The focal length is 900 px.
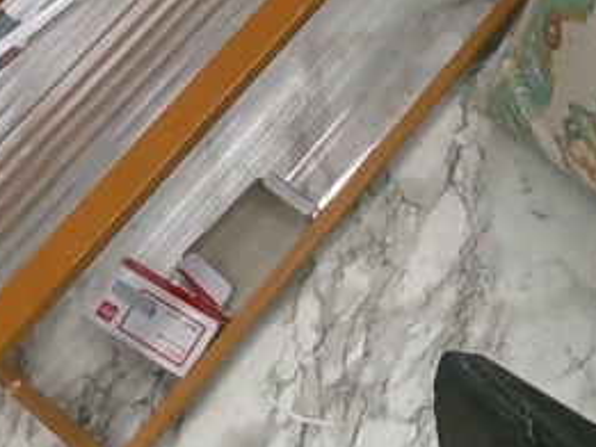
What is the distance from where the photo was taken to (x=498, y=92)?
526 millimetres

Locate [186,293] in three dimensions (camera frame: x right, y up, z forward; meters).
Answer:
(-0.063, -0.039, 0.500)

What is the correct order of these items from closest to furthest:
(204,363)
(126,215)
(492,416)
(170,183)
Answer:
1. (492,416)
2. (126,215)
3. (204,363)
4. (170,183)

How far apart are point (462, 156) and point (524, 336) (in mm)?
115

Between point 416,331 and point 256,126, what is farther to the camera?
point 256,126

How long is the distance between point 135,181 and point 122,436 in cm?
18.2

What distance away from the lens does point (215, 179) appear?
1.792ft

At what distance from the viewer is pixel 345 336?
506 mm

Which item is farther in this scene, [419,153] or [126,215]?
[419,153]

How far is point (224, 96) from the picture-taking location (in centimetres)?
38.6

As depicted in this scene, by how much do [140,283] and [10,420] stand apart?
0.357ft

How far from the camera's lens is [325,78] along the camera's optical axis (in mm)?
571

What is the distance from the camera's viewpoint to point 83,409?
49.4 centimetres

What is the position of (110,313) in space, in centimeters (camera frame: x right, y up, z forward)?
(-10.4, -5.0, 49.1)

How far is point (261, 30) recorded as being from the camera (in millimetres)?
398

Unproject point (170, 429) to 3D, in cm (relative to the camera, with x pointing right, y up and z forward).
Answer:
(-7.1, -11.5, 48.9)

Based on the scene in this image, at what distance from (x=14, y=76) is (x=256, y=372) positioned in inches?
8.23

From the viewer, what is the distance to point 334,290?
51.7cm

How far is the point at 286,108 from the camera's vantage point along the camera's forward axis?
1.848 feet

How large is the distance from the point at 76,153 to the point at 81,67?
0.131 feet

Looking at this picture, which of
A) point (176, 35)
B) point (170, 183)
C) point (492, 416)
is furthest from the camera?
point (170, 183)

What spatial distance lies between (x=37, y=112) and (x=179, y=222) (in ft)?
0.501

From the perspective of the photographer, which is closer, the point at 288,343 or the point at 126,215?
the point at 126,215
